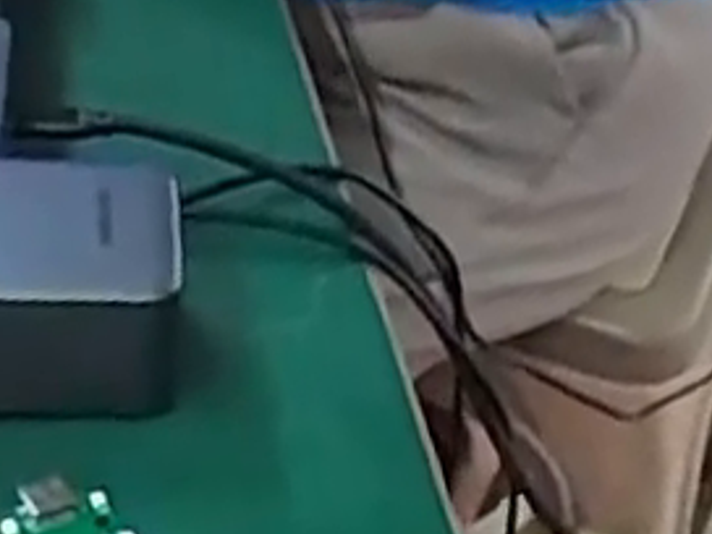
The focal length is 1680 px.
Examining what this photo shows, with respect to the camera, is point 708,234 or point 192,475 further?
point 708,234

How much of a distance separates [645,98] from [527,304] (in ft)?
0.36

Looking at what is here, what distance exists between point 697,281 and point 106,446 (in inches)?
18.70

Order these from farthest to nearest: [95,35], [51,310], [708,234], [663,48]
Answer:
[708,234]
[663,48]
[95,35]
[51,310]

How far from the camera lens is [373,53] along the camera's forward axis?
748 millimetres

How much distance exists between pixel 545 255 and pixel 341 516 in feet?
1.20

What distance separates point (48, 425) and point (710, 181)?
0.53m

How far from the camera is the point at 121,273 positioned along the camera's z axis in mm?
431

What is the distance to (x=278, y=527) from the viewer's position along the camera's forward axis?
439 mm

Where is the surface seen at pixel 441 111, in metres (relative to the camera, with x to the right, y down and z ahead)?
(0.038, -0.070, 0.755)

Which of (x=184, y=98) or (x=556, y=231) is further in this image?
(x=556, y=231)

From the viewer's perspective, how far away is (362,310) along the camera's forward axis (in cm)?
50.4

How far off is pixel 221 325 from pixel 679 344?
0.41 metres

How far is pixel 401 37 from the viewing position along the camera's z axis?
74.8 centimetres

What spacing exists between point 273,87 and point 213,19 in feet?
0.12

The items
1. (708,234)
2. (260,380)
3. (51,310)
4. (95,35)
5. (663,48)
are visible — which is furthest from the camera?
(708,234)

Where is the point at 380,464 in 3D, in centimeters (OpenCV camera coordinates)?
(0.7, 5.3, 45.6)

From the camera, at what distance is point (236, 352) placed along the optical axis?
49.0 centimetres

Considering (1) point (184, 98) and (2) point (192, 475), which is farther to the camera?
(1) point (184, 98)

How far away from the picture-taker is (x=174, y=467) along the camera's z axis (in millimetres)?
456

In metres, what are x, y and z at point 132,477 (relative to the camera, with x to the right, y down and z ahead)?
(-0.060, 0.057, 0.449)

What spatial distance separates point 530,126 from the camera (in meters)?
0.76

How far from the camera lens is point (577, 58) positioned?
0.75m
